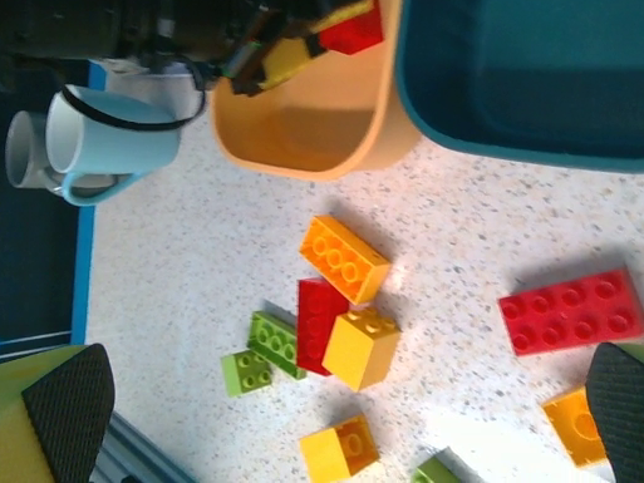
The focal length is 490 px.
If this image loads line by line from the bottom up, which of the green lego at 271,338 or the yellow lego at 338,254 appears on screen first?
The green lego.
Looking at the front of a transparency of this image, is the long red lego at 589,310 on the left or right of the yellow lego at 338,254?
Right.
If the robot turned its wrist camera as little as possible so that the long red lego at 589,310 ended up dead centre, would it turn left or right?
Right.
